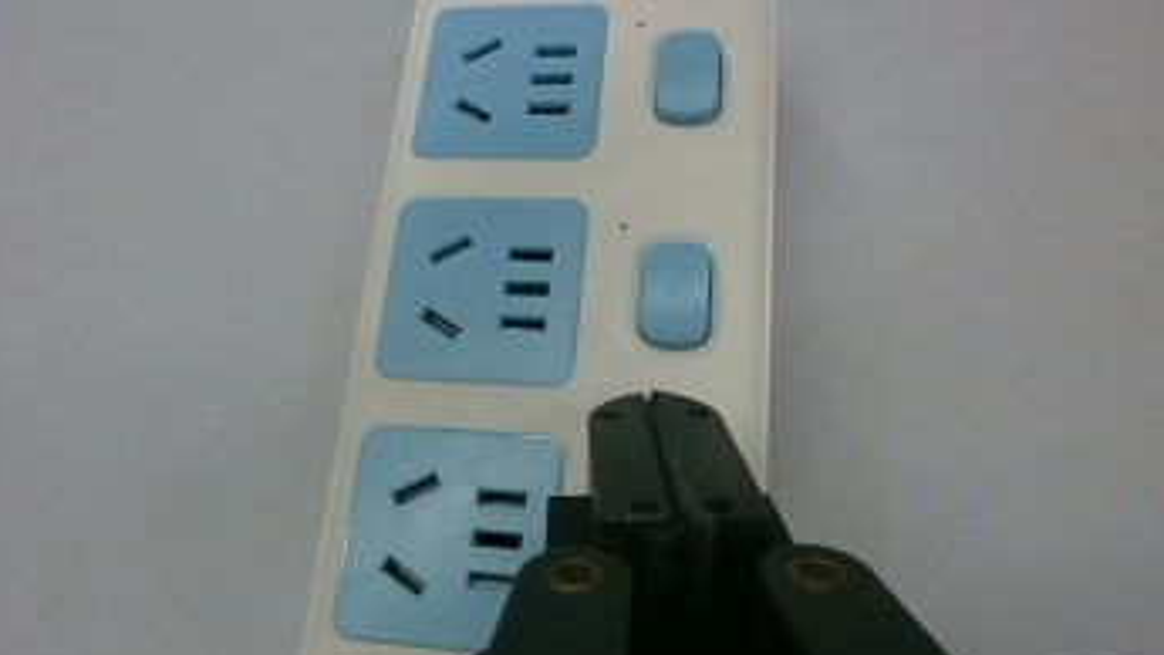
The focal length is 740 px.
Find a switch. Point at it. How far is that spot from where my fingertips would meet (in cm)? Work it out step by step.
Where the fingertips would meet: pixel (653, 454), depth: about 11.4 cm
Switch: pixel (676, 295), depth: about 12.1 cm
Ahead = object depth - fingertip depth = 12.1 - 11.4 = 0.7 cm
Right of the fingertips: about 0.4 cm
Down from the fingertips: about -2.6 cm
Straight-line distance = sqrt(ahead^2 + right^2 + down^2) = sqrt(0.7^2 + 0.4^2 + (-2.6)^2) = 2.7 cm
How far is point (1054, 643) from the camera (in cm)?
12.8
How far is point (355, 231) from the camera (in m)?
0.168
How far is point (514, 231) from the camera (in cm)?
12.9
